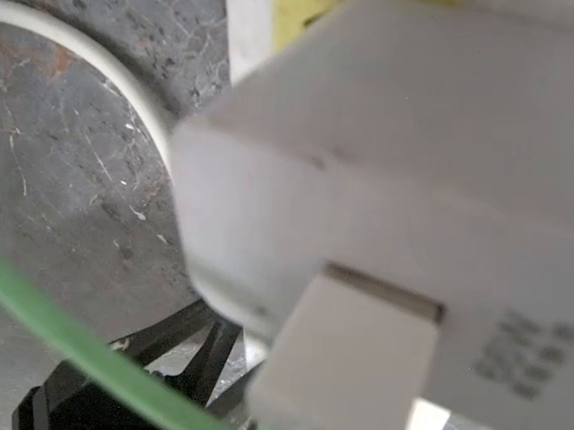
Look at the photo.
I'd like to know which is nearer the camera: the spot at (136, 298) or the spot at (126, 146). spot at (126, 146)
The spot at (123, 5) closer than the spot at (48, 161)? Yes
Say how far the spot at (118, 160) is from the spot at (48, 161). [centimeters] 4
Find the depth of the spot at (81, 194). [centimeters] 19
